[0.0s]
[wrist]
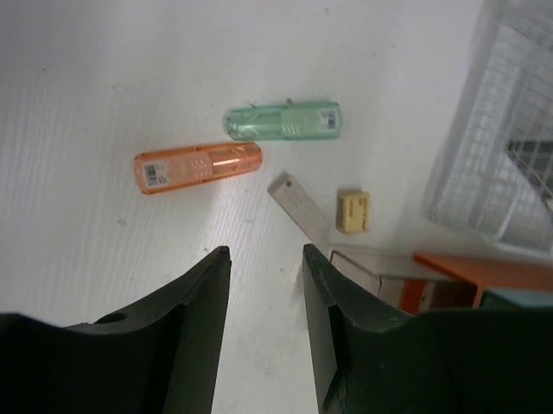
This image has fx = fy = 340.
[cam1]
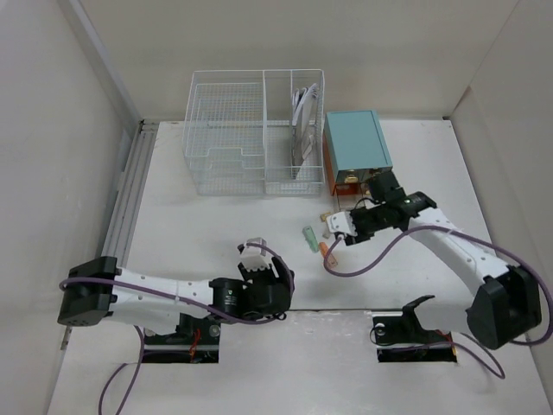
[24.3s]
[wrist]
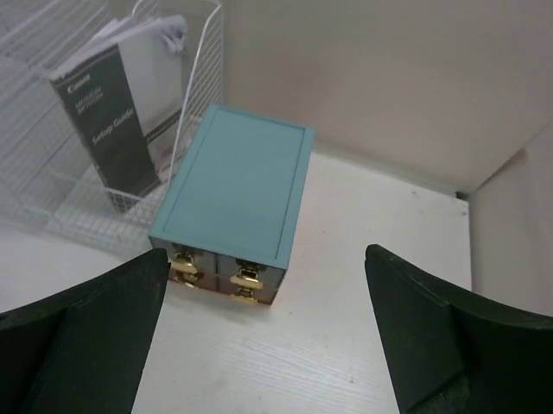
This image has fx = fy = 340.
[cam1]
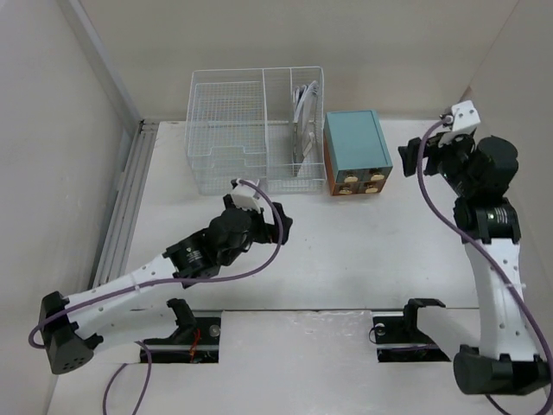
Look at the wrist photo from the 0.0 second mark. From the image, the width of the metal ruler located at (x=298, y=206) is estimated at 2.1 centimeters.
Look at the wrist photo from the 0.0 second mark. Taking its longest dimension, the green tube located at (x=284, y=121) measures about 8.6 centimeters.
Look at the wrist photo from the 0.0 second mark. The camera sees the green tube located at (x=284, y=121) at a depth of 23.7 centimeters.
